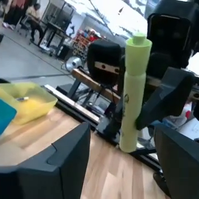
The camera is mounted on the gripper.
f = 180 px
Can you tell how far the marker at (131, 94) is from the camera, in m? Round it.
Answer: 0.15m
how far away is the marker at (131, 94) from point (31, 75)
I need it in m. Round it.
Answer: 3.83m
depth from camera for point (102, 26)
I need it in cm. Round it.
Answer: 464cm
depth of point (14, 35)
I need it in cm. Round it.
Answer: 514cm
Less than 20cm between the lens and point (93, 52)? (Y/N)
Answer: N
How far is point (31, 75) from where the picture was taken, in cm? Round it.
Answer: 369cm
